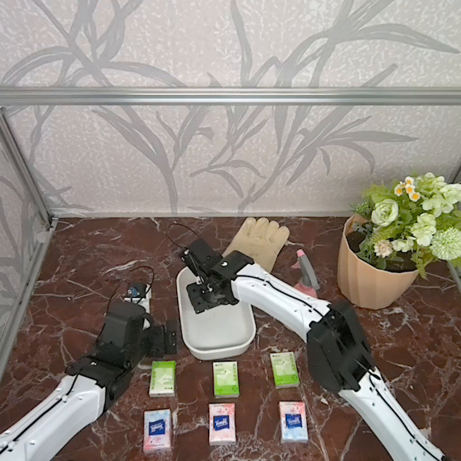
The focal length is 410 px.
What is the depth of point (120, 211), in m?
1.26
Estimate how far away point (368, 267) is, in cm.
89.0
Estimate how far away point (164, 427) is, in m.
0.82
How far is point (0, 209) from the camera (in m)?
1.04
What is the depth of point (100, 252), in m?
1.15
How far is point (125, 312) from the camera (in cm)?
67.9
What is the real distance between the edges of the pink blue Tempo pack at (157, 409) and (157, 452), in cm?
7.7
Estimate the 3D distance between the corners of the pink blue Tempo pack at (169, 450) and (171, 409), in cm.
7.5
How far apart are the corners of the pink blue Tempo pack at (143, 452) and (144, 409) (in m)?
0.08
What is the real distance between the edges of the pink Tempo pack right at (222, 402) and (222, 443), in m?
0.08
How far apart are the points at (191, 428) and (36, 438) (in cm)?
42.2
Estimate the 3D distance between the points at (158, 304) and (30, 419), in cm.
54.7
